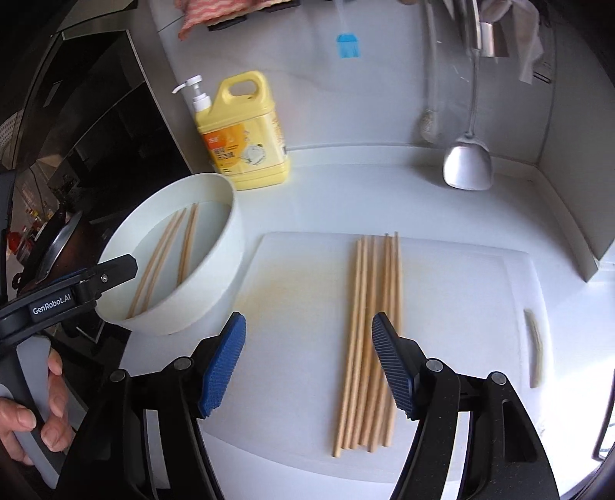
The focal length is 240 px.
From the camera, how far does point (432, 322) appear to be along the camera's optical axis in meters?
0.211

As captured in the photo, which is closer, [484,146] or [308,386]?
[308,386]

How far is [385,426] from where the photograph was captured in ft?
0.529

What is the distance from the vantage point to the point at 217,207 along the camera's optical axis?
0.383 metres

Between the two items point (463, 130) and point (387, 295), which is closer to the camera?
point (387, 295)

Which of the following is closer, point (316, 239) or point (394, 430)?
point (394, 430)

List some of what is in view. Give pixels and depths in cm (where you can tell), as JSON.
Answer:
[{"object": "blue brush", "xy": [348, 44]}, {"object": "metal spatula", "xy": [467, 162], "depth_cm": 29.4}, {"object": "white cutting board", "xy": [300, 292], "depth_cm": 26.4}, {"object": "chopsticks", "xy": [162, 254], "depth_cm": 34.2}]

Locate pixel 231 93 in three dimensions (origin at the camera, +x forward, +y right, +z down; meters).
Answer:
(0.318, -0.134, -0.294)

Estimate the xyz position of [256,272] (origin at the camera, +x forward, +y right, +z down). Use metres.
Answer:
(0.295, -0.066, 0.012)

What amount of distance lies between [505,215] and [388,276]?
10.10 inches

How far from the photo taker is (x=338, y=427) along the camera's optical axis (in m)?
0.169

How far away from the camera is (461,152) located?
0.289 m

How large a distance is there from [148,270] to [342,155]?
40.3 centimetres

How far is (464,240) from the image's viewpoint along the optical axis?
0.272 meters

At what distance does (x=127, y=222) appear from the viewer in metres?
0.352

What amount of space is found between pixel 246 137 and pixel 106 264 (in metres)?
0.307

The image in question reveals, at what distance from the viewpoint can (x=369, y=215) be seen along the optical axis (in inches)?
13.05

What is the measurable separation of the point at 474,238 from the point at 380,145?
0.239 metres
